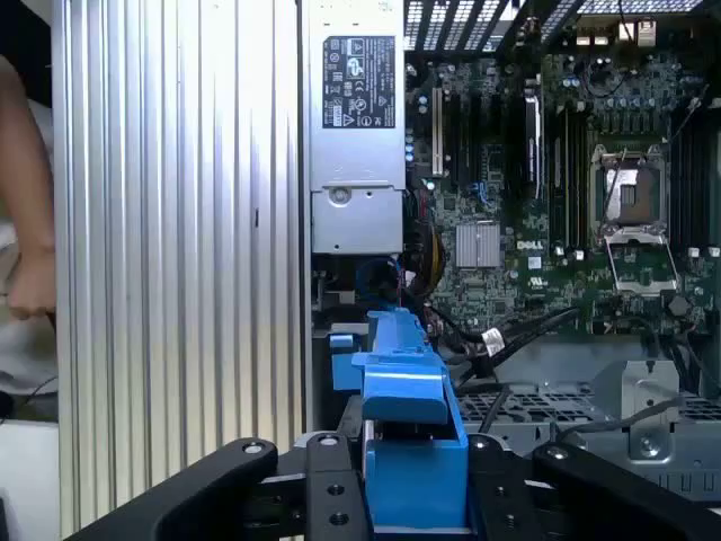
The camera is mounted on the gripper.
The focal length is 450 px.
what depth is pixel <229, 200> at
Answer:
18.7 inches
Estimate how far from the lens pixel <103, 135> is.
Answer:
18.7 inches
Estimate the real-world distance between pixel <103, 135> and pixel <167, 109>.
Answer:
3.0 inches
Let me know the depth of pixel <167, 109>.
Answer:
18.6 inches
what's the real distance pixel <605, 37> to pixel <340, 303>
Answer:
14.3 inches
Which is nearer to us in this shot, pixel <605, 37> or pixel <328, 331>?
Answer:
pixel <328, 331>
